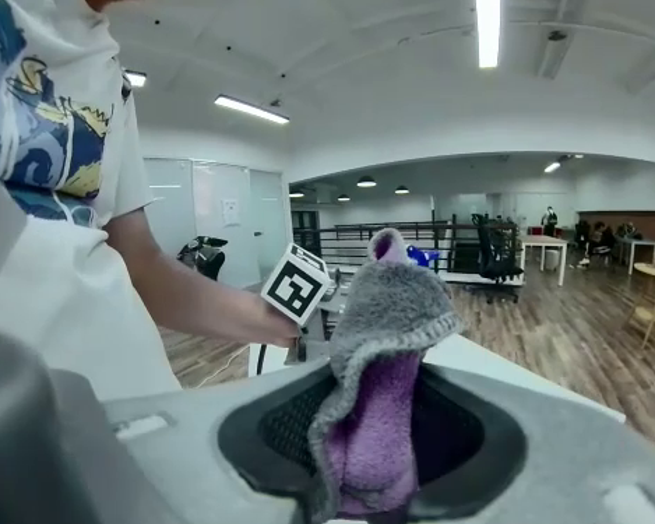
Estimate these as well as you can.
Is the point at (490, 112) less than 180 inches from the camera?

Yep

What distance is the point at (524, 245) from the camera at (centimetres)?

It's 229.3 centimetres away.

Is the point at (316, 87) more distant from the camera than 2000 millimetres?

Yep

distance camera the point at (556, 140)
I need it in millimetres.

Close to 1613 millimetres.

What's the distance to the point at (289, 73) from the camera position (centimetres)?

I'd estimate 280.6 centimetres.

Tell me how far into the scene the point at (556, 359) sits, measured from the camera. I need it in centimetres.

It's 96.7 centimetres away.

